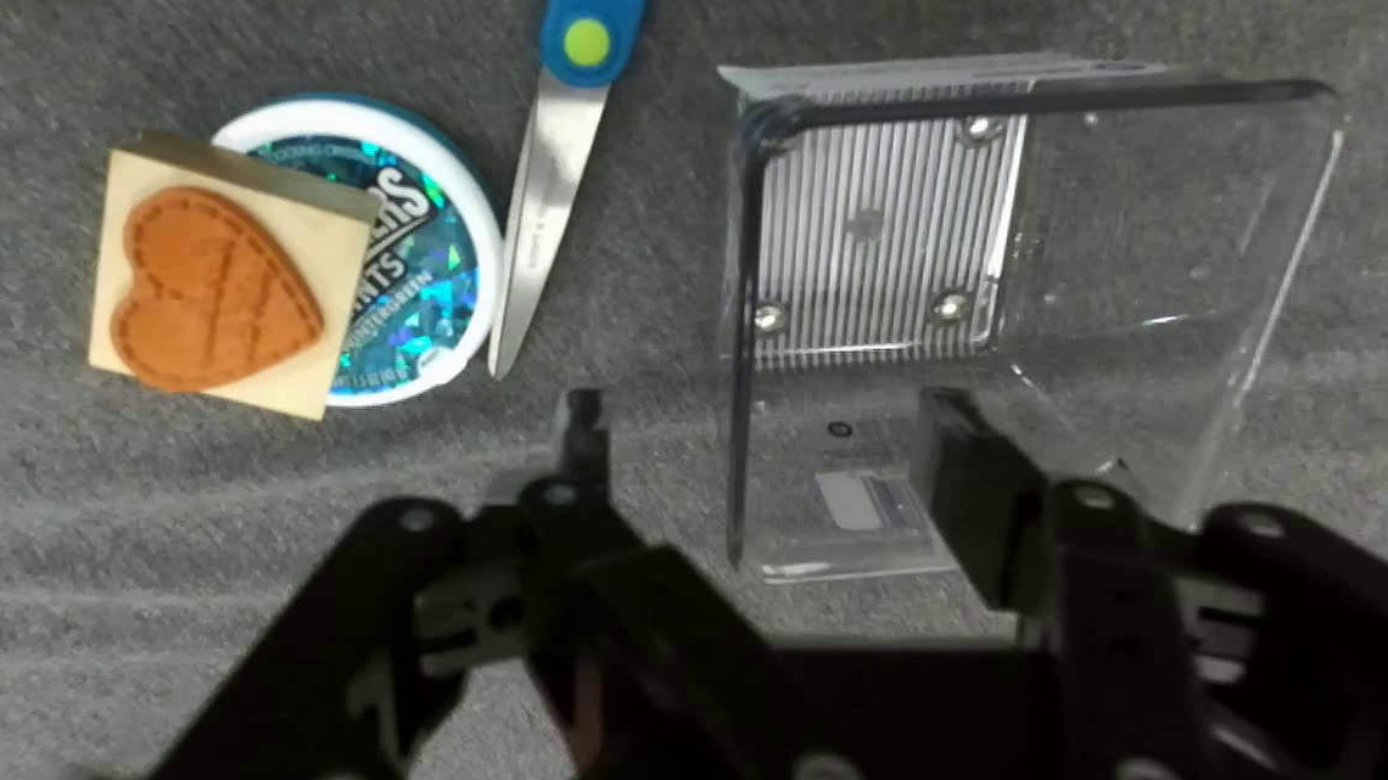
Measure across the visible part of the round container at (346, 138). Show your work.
Real size ≈ 7.7 cm
Opposite edges: (317, 95), (444, 382)
Size in pixels = √((444 - 317)² + (382 - 95)²) = 314 px
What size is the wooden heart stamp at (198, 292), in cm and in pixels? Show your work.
Real size ≈ 4.2 cm
Opposite edges: (148, 197), (243, 378)
Size in pixels = √((243 - 148)² + (378 - 197)²) = 204 px
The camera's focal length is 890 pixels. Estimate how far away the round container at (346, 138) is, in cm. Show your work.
Distance = focal length · real size / size in pixels = 890 · 7.7 / 314 = 21.8 cm
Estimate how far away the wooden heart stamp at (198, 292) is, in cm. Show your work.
Distance = focal length · real size / size in pixels = 890 · 4.2 / 204 = 18.3 cm
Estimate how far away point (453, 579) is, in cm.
11.0
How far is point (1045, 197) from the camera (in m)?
0.235
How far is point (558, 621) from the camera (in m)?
0.113
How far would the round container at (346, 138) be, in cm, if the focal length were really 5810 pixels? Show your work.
Distance = focal length · real size / size in pixels = 5810 · 7.7 / 314 = 142.5 cm
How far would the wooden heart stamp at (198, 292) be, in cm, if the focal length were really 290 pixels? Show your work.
Distance = focal length · real size / size in pixels = 290 · 4.2 / 204 = 6.0 cm
